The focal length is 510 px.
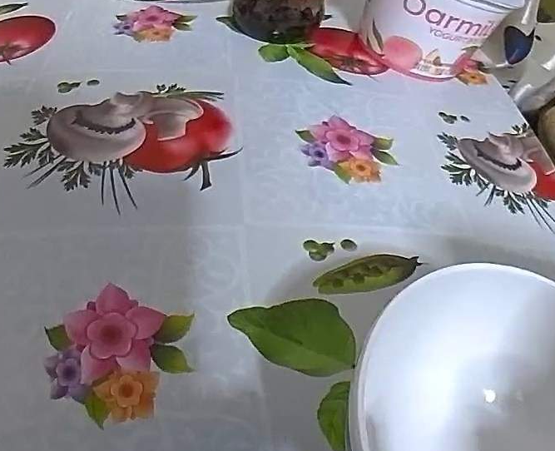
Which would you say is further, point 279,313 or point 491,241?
point 491,241

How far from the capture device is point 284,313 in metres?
0.209

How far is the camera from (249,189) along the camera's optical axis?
0.251m

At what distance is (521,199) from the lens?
0.300m

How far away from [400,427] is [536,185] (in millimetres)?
235

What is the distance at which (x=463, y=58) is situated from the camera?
1.173 feet

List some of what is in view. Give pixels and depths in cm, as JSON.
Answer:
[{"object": "greyish outer wall", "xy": [499, 413], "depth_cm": 15.3}]

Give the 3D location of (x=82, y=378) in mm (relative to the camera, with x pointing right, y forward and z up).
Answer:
(-74, 175, -51)

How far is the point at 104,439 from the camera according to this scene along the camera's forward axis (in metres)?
0.162

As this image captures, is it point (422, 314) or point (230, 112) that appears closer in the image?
point (422, 314)

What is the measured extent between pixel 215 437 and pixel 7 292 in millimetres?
106

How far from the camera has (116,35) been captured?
0.327m

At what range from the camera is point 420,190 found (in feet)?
0.916

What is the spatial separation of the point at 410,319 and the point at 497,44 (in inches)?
15.88

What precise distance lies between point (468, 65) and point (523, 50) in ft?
0.282

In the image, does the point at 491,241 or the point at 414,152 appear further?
the point at 414,152

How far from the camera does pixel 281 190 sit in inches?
10.04

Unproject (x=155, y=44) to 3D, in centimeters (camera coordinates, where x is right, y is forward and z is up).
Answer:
(-8.5, 32.4, 12.4)
